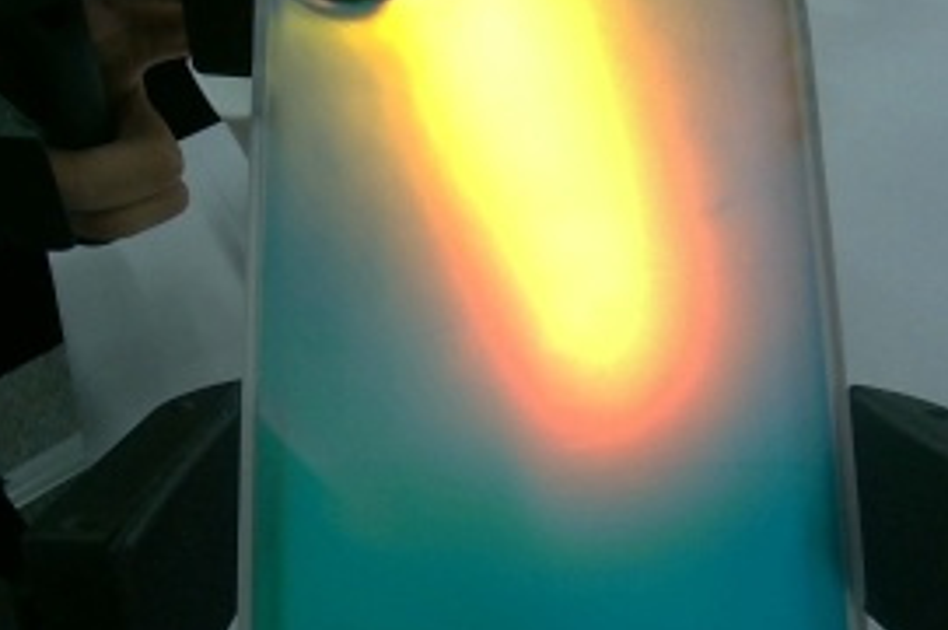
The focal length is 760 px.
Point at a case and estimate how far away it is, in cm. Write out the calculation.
Pixel: (557, 407)
Opposite edges: (257, 392), (841, 392)
Size in pixels = 841 - 257 = 584 px
Physical size ~ 6.0 cm
Distance = focal length * physical size / size in pixels = 760 * 6.0 / 584 = 7.8 cm
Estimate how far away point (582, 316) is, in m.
0.078
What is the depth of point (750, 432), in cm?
7.5
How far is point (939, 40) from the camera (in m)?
0.367
